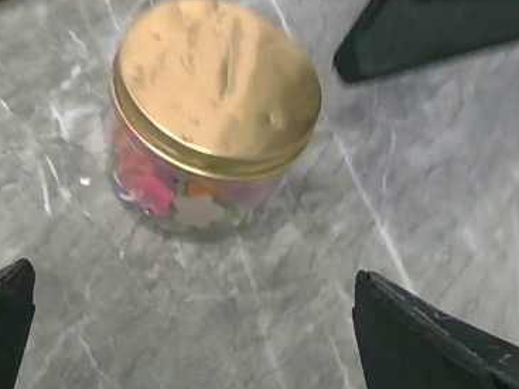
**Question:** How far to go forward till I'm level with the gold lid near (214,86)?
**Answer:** 89 millimeters.

